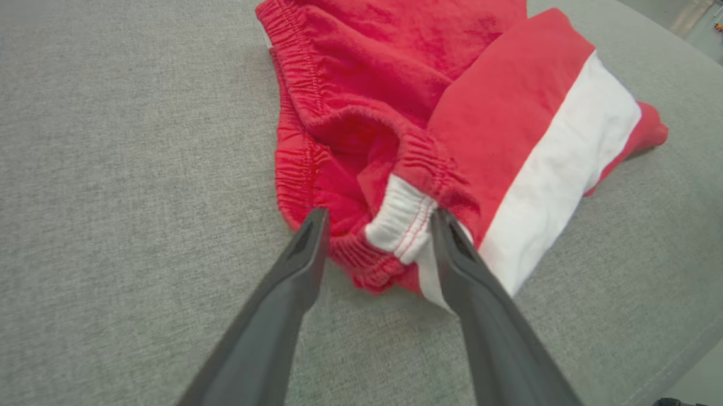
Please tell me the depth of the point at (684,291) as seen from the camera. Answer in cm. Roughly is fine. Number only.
16
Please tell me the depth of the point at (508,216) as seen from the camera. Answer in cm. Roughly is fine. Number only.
11
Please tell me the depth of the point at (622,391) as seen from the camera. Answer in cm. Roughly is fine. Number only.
13
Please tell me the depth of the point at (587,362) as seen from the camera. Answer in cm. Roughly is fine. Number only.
13
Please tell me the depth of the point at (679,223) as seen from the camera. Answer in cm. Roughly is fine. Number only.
19
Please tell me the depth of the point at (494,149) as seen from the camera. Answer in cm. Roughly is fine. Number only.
12
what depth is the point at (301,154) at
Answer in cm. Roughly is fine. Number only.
15
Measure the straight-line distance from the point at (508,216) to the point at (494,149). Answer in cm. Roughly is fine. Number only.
3
